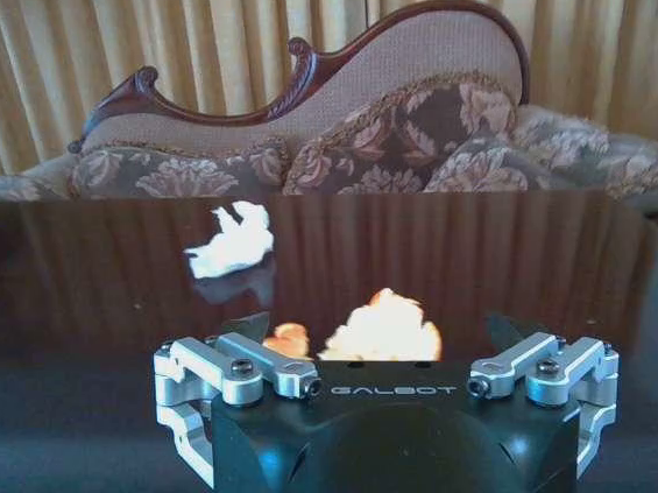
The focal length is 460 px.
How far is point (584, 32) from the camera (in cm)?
205.6
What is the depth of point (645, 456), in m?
0.209
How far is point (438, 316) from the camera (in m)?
0.310
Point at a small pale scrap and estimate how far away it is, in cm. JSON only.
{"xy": [235, 248], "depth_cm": 37.8}
